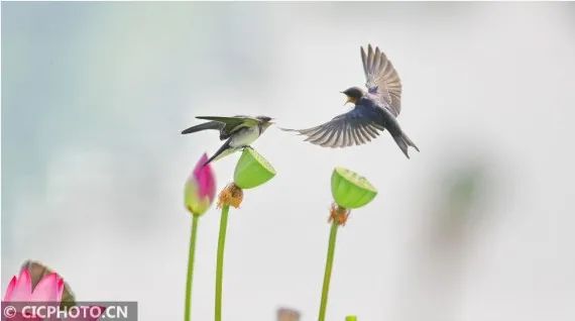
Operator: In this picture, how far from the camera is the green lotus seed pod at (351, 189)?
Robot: 1.76 metres.
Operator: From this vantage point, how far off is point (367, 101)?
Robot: 2.22 metres.
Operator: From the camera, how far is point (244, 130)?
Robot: 1.91 metres.
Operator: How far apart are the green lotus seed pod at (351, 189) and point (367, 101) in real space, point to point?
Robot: 0.49 metres.
